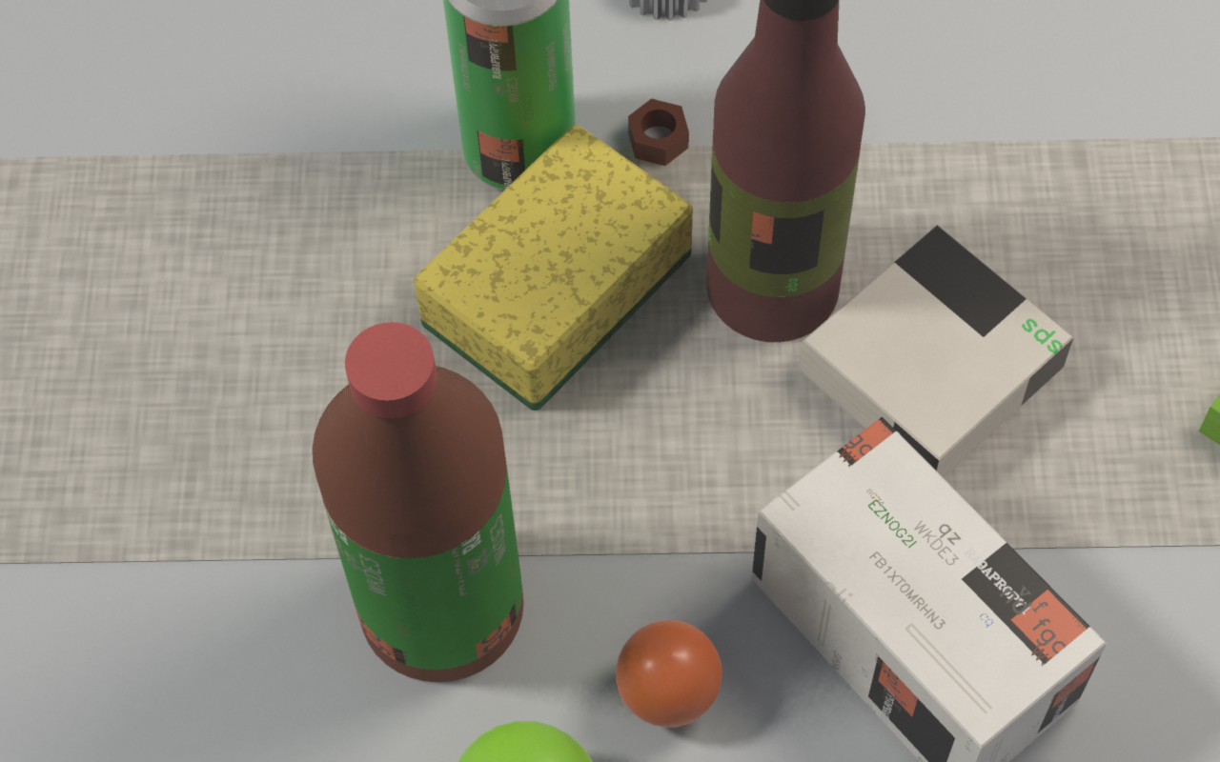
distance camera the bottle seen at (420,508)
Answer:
79.2cm
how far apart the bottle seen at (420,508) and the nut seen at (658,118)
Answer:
32.2cm
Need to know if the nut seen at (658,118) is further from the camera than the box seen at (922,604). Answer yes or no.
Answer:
Yes
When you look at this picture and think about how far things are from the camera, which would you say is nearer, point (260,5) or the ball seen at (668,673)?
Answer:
The ball seen at (668,673)
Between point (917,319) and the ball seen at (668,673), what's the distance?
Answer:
20.0cm
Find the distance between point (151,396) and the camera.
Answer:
99.4cm
